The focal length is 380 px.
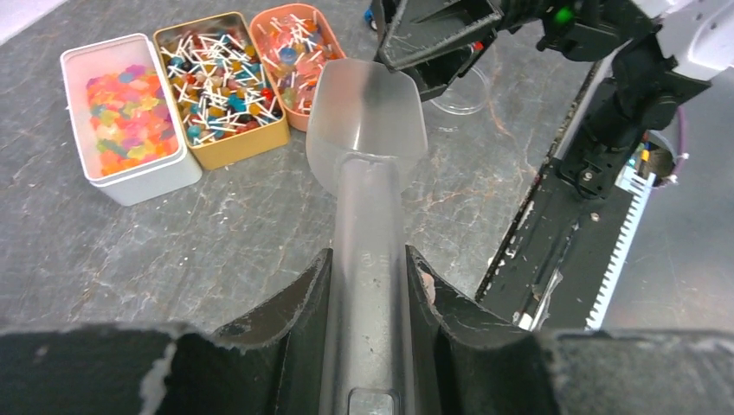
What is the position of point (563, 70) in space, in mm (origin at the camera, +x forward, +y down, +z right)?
(561, -209, 288)

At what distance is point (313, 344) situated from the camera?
0.086 metres

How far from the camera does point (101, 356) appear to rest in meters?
0.033

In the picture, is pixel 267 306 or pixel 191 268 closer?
pixel 267 306

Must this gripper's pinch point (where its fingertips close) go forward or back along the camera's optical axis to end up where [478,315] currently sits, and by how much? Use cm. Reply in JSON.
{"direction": "back", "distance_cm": 6.7}

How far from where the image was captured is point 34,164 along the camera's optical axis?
441 millimetres

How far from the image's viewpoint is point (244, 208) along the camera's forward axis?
1.440 ft

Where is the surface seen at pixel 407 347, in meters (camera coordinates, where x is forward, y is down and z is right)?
(0.109, 0.041, 0.010)

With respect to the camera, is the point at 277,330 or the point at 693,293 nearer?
the point at 277,330

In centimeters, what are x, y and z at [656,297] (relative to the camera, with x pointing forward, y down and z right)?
(43.0, 10.4, 32.9)

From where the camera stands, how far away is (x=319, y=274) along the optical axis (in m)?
0.110

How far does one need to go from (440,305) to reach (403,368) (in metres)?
0.028

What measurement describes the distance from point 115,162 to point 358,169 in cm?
40.1

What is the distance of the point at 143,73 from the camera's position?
47.5cm

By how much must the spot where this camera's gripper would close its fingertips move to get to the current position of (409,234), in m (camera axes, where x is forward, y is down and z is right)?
(0.292, 0.012, 0.045)

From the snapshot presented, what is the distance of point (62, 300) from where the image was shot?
0.386 m

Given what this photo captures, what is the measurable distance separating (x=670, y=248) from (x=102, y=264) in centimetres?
66.2

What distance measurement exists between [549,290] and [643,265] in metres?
0.128

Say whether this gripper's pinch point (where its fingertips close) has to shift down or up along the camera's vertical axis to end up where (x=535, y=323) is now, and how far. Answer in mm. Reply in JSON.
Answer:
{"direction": "down", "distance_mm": 108}

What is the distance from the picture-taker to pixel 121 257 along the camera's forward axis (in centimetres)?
40.7

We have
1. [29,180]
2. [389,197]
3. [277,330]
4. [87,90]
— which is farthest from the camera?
[87,90]

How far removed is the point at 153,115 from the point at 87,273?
7.76 inches

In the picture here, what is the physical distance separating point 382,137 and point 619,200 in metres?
0.438

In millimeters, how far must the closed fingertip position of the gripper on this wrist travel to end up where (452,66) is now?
197

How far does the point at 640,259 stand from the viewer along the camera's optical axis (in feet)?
1.467

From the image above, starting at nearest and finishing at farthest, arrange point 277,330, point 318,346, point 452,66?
point 277,330
point 318,346
point 452,66

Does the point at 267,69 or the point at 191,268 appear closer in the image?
the point at 191,268
